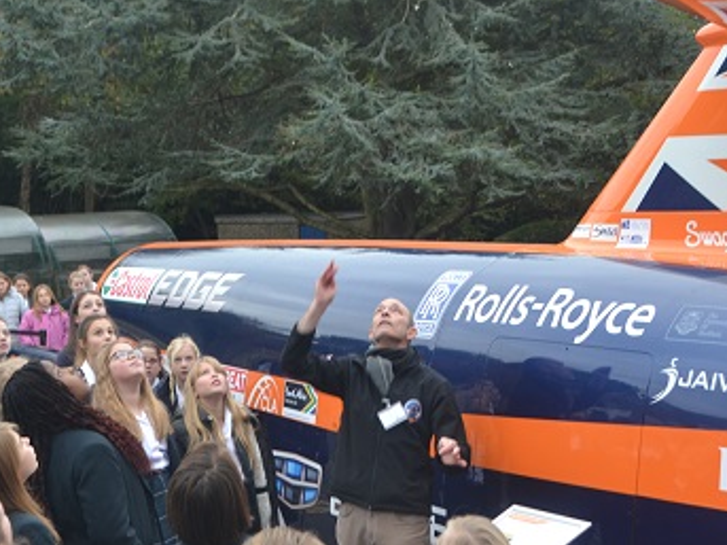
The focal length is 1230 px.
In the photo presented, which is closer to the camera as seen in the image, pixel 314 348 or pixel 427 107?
pixel 314 348

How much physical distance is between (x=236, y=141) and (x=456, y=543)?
20795 mm

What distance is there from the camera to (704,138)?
5.90 meters

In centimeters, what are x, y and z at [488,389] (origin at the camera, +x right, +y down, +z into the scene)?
(56, 53, 556)

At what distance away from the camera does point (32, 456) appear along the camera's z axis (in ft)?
12.8

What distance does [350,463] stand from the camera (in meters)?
5.61

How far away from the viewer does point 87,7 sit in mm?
22747

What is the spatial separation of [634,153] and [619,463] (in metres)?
2.11

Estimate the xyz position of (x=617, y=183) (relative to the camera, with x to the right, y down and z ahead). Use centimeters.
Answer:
(131, -46, 639)

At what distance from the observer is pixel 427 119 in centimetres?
2053

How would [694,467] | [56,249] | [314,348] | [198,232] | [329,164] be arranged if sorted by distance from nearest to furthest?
[694,467] < [314,348] < [329,164] < [56,249] < [198,232]

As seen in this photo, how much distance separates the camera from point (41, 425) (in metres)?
4.48

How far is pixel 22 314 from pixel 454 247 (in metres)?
8.11

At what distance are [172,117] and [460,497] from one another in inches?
746

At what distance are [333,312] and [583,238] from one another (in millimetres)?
1423

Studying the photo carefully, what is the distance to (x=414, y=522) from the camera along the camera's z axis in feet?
17.9

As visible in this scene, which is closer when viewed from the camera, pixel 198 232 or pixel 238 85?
pixel 238 85

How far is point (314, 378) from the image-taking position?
5759 mm

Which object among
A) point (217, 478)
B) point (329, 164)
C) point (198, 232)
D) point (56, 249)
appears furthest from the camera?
point (198, 232)

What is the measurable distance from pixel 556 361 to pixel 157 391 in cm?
278

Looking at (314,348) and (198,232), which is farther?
(198,232)

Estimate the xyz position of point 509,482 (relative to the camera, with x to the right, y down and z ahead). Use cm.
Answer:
(64, 91, 533)

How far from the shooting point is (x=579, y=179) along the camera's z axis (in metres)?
21.5
